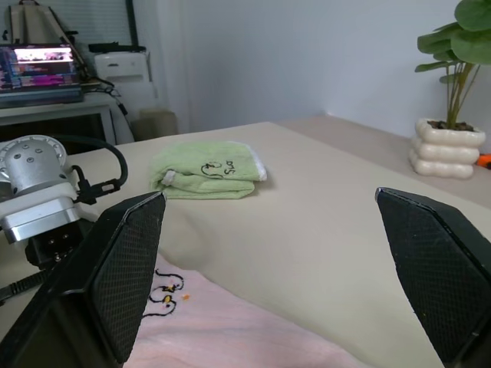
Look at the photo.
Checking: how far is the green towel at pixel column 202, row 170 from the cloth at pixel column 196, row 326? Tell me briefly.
That's roughly 0.241m.
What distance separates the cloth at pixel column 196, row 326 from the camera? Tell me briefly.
I'd say 0.231m.
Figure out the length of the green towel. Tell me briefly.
About 0.166m.
